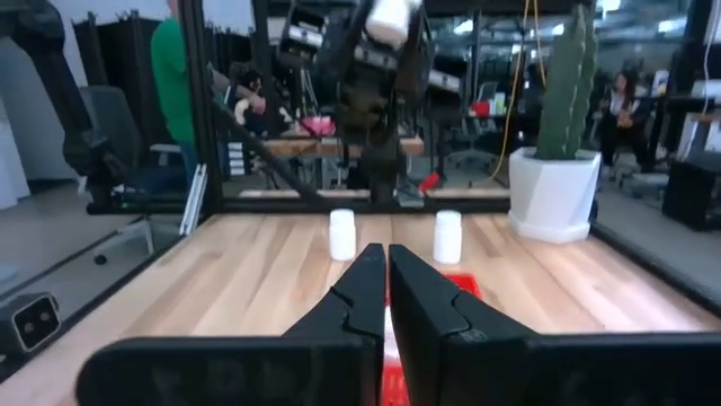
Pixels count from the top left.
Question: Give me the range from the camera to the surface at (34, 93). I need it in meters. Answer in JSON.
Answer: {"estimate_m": 3.914}

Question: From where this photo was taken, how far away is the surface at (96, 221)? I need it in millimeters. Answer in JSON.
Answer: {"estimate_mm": 3183}

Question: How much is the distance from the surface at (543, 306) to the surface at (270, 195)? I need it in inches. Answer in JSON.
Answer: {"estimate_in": 23.4}

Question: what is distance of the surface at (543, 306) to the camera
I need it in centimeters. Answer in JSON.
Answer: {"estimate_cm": 43.8}

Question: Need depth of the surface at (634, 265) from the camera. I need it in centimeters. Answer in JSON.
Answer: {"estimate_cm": 52.6}

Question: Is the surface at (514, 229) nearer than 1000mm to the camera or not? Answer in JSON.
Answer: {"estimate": true}

